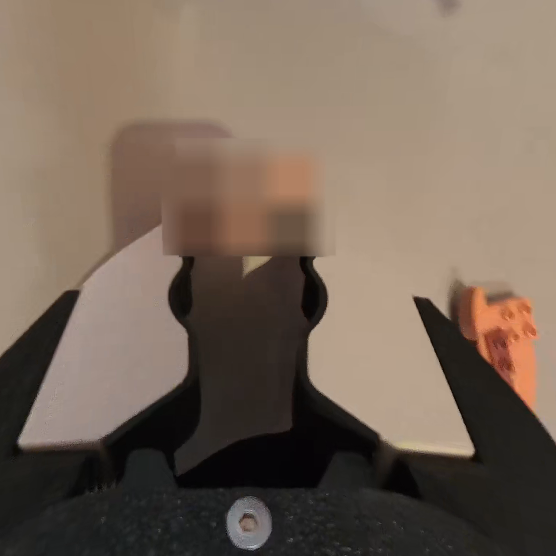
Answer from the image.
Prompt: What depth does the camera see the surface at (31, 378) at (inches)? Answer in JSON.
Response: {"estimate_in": 2.8}

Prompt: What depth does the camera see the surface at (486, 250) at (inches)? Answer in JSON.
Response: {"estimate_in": 6.2}

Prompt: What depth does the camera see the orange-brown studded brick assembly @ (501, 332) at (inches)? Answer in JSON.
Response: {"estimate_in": 5.7}

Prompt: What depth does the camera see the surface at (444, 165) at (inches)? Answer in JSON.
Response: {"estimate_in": 6.1}

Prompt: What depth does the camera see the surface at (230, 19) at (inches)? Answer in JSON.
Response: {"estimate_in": 5.6}

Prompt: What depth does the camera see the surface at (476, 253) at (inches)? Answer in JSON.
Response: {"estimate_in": 6.2}

